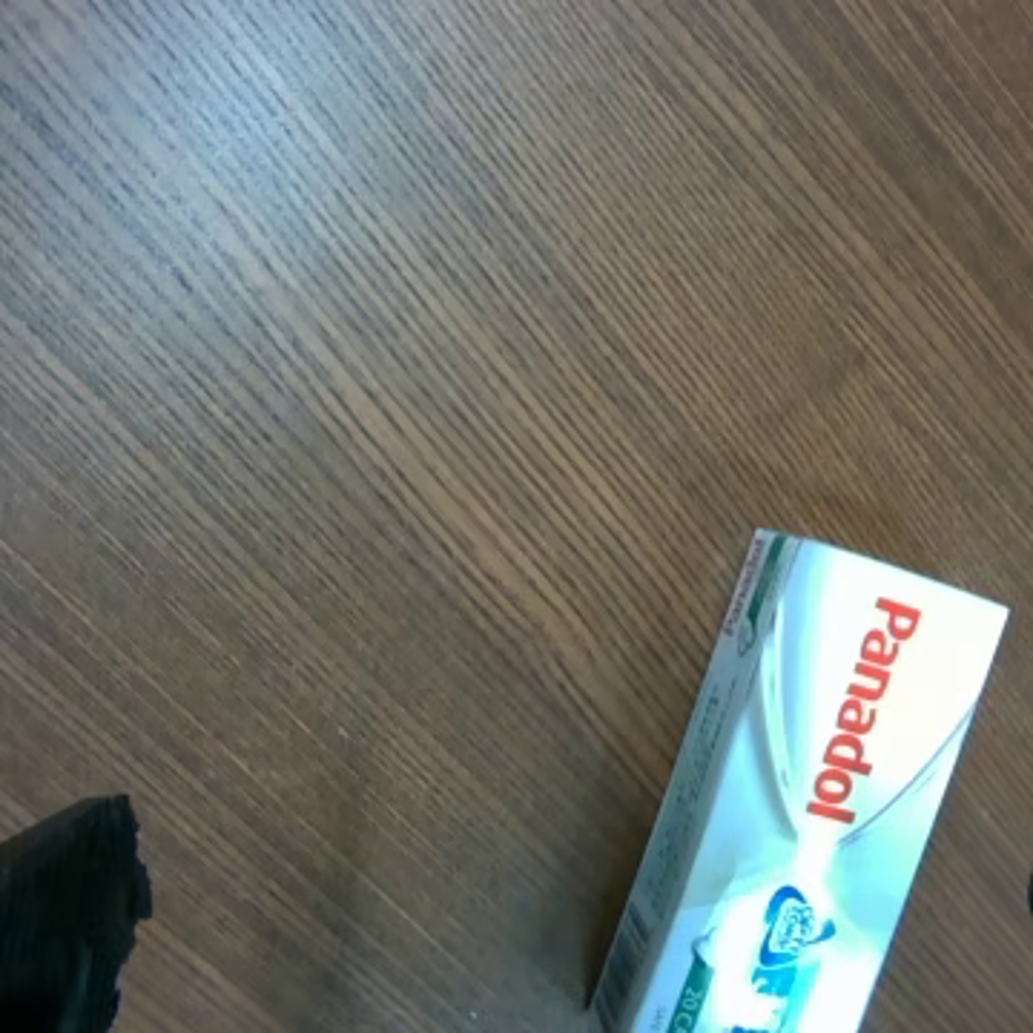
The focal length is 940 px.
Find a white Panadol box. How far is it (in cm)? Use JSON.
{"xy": [856, 644], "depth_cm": 19.0}
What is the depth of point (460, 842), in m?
0.20
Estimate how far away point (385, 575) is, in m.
0.20
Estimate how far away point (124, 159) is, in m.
0.18
